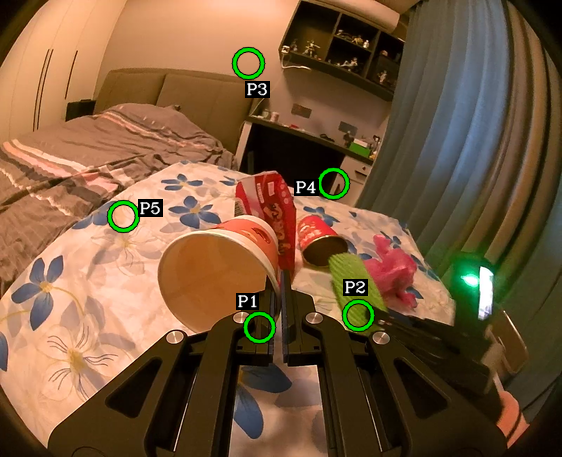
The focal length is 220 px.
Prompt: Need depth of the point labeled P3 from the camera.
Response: Close to 153.9 centimetres.

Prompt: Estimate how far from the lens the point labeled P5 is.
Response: Depth: 29.0 centimetres.

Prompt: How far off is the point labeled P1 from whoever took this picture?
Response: Estimated at 7.7 centimetres.

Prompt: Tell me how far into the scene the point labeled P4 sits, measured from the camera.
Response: The depth is 149.2 centimetres.

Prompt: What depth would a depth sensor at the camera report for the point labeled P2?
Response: 23.7 centimetres or so.

